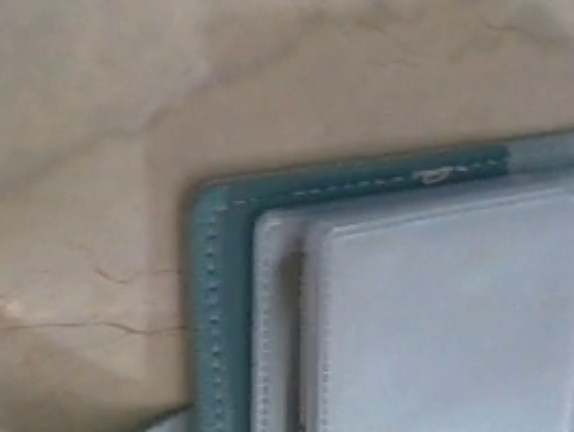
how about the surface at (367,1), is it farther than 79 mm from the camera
yes
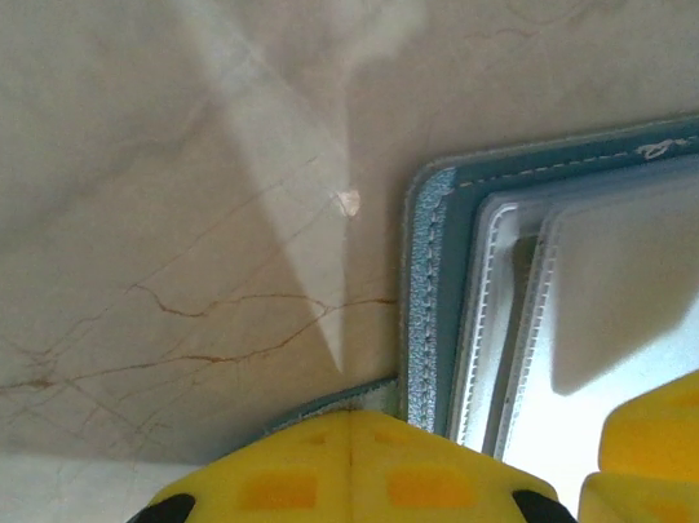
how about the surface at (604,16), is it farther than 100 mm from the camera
no
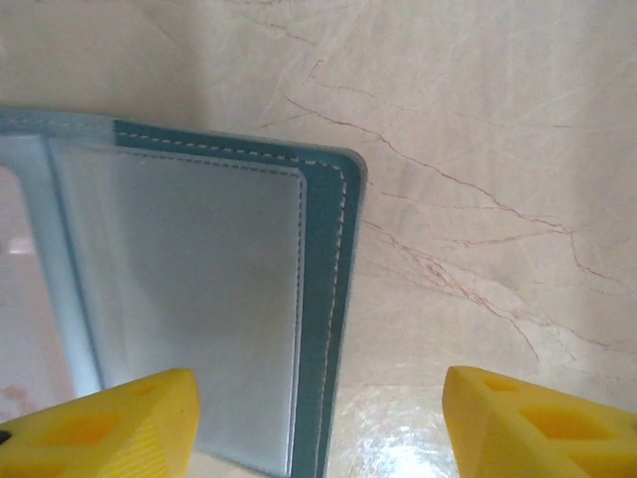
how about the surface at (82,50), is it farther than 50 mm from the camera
yes
